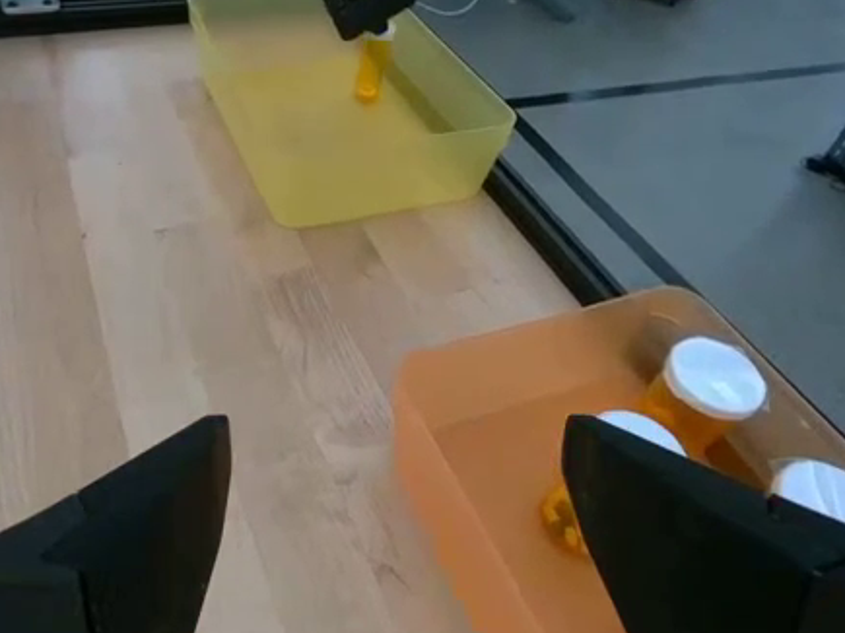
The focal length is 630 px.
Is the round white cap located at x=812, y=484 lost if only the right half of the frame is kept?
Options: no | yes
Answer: no
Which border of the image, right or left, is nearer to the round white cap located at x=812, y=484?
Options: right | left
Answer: right
